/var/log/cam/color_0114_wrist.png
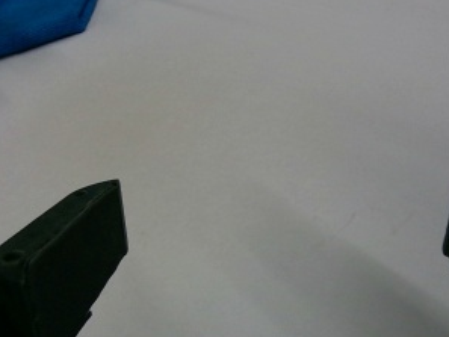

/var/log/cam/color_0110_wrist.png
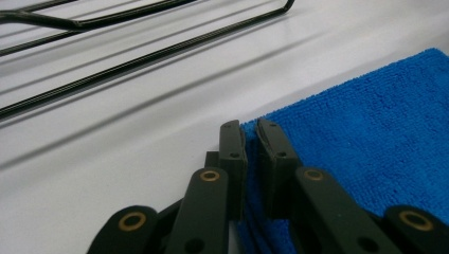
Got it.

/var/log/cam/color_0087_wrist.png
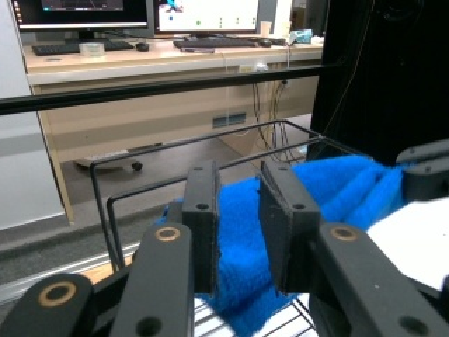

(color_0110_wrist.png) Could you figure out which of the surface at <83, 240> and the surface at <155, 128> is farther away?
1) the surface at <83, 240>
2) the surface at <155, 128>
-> 2)
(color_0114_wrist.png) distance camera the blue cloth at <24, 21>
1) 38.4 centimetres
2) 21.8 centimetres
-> 1)
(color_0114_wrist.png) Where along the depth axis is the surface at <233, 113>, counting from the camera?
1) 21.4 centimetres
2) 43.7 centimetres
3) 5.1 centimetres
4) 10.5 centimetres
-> 1)
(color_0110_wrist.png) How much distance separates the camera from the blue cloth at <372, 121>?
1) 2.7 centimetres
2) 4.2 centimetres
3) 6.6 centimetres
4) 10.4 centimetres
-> 4)
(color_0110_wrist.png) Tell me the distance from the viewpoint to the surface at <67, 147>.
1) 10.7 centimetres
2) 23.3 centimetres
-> 1)
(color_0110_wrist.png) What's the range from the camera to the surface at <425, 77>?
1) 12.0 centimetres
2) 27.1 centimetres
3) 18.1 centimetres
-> 1)
